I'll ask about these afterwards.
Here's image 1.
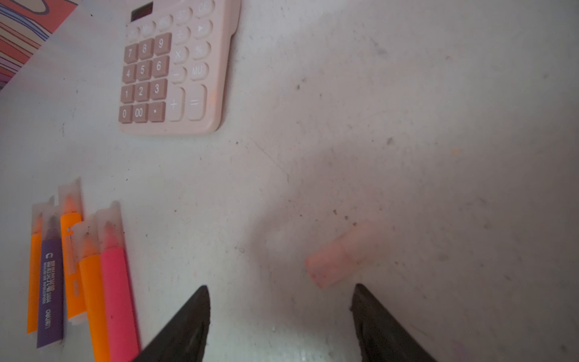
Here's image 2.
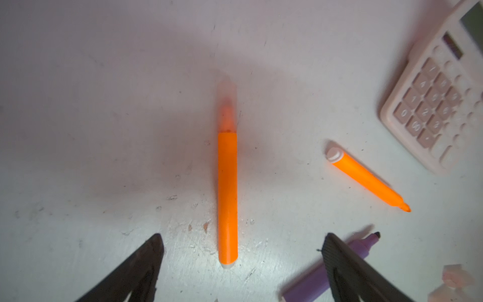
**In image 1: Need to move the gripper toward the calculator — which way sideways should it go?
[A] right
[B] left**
B

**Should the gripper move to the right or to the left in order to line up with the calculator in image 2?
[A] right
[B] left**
A

